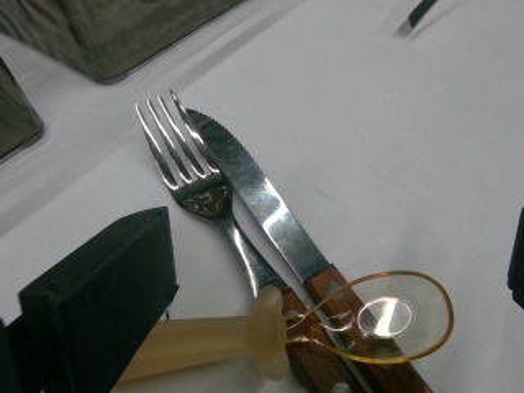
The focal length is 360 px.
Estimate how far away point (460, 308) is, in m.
0.135
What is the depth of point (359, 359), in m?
0.107
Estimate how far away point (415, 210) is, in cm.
16.1
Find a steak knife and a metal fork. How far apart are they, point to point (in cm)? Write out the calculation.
Steak knife: pixel (308, 269), depth ~ 13.2 cm
Metal fork: pixel (195, 180), depth ~ 15.4 cm
Difference across the image ~ 5.9 cm
Depth difference = 15.4 - 13.2 = 2.2 cm
Distance = sqrt(difference across the image**2 + depth difference**2) = sqrt(5.9**2 + 2.2**2) = 6.3 cm
